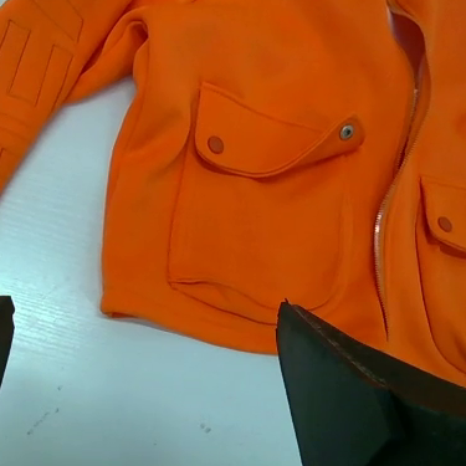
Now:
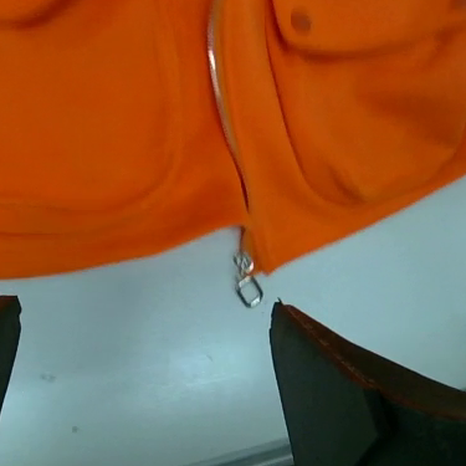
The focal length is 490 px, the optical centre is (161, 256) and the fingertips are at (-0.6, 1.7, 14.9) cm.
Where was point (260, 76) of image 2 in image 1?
[408, 253]
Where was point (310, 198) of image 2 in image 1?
[436, 356]
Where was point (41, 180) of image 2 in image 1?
[246, 278]
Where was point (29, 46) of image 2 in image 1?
[260, 194]
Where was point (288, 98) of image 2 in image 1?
[427, 275]
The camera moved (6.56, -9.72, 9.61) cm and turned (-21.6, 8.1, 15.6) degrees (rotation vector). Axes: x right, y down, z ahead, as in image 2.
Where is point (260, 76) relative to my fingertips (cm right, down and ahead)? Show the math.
Same point in image 1: (408, 253)
Lens distortion: small
Without the rotation = (408, 253) rotated by (21.6, -8.1, -15.6) degrees = (310, 4)
Shift in y = 4 − 76 = -72 px
Pixels from centre = 4 − 256 = -252 px
Depth = (focal length × move down − pixels from centre × move ahead) / shift = (490 × (-9.72) − (-252) × 9.61) / (-72) = (-4762.8 − (-2421.72)) / (-72) = -2341.08 / (-72) = 32.5 cm
Right of the camera ≈ 6.6 cm
Down from the camera ≈ -12.1 cm
Offset = (right, down, depth) − fingertips = (6.6, -12.1, 32.5) − (-0.6, 1.7, 14.9) = (7.2, -13.8, 17.6) cm
Between the fingers? no
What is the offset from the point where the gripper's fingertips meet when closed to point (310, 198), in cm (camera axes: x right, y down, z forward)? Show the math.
Same point in image 1: (436, 356)
Lens distortion: small
Without the rotation = (436, 356) rotated by (21.6, -8.1, -15.6) degrees = (347, 105)
Shift in y = 105 − 198 = -93 px
Pixels from centre = 105 − 256 = -151 px
Depth = (focal length × move down − pixels from centre × move ahead) / shift = (490 × (-9.72) − (-151) × 9.61) / (-93) = (-4762.8 − (-1451.11)) / (-93) = -3311.69 / (-93) = 35.6 cm
Right of the camera = (x − centre x) × depth / focal length = (310 − 161) × 35.6 / 490 = 10.8 cm
Down from the camera = (y − centre y) × depth / focal length = (198 − 256) × 35.6 / 490 = -4.2 cm
Offset = (right, down, depth) − fingertips = (10.8, -4.2, 35.6) − (-0.6, 1.7, 14.9) = (11.4, -5.9, 20.7) cm
Between the fingers? no
